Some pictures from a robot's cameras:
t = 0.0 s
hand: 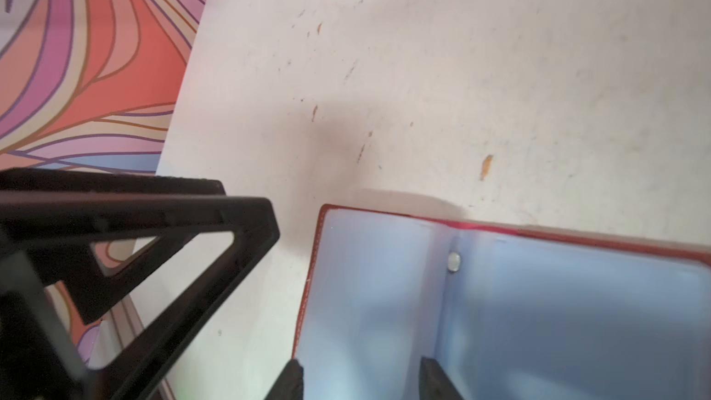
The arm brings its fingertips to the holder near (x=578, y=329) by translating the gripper 6.2 cm to the right, 1.9 cm up and 0.2 cm back.
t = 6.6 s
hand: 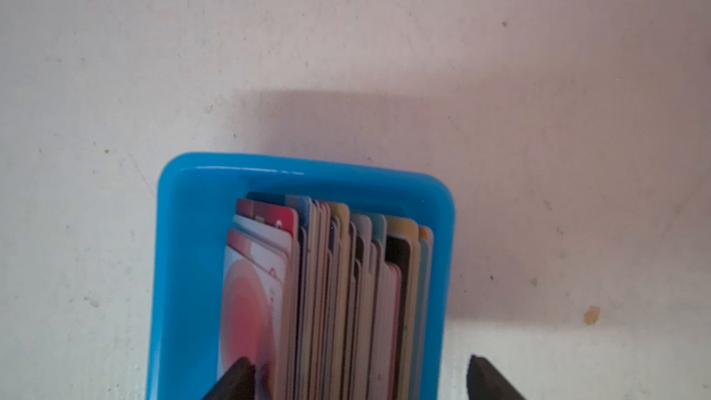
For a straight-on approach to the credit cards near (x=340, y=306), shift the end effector 0.4 cm to the left and 2.3 cm up.
